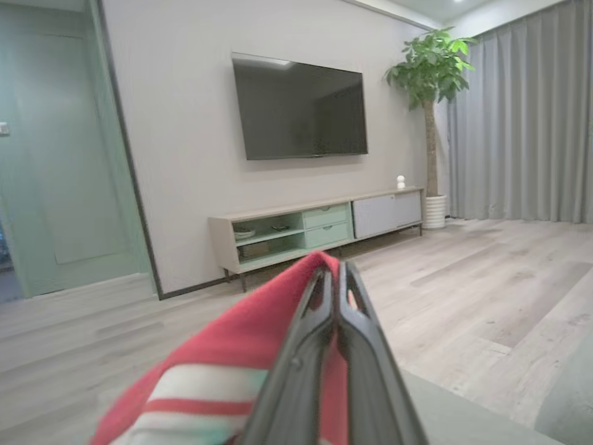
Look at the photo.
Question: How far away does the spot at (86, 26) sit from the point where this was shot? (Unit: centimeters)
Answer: 270.6

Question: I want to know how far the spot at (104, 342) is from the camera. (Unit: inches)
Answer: 62.4

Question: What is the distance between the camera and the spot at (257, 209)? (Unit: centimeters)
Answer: 239.9

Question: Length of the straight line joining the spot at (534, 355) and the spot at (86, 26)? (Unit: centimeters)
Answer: 369.7

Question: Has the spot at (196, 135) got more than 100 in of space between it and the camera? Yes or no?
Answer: No.

